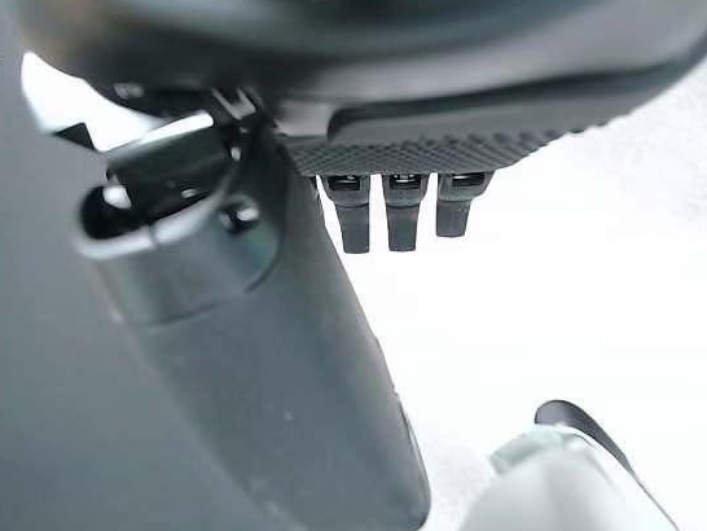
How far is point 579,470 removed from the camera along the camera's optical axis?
0.775ft

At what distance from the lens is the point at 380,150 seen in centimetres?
7.5

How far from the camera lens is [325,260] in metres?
0.063

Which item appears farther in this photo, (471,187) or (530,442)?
(530,442)

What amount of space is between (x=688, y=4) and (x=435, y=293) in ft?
1.748

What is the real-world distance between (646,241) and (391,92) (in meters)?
0.534

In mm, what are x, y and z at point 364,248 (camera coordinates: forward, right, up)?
(176, 5, 8)

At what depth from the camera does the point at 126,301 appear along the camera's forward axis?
0.051 m

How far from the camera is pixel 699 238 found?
1.436 feet

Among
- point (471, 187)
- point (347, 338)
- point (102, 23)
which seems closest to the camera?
point (102, 23)

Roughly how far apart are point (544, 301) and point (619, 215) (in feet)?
0.446

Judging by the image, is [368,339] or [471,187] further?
[471,187]

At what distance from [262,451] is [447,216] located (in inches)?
5.03

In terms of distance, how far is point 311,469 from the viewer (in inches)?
2.62

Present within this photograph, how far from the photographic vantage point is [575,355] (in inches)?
18.34

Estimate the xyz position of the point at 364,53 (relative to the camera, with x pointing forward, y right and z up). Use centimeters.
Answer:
(4.7, 0.1, 2.5)

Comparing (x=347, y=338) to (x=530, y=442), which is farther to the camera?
(x=530, y=442)

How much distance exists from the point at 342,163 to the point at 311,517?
0.224 feet

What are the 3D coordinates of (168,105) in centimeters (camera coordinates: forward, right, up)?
(5.2, -2.4, 2.1)

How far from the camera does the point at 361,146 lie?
7.2cm

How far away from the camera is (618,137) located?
508mm

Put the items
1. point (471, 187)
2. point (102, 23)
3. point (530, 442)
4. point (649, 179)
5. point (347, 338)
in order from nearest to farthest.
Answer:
point (102, 23), point (347, 338), point (471, 187), point (530, 442), point (649, 179)

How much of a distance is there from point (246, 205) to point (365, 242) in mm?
123
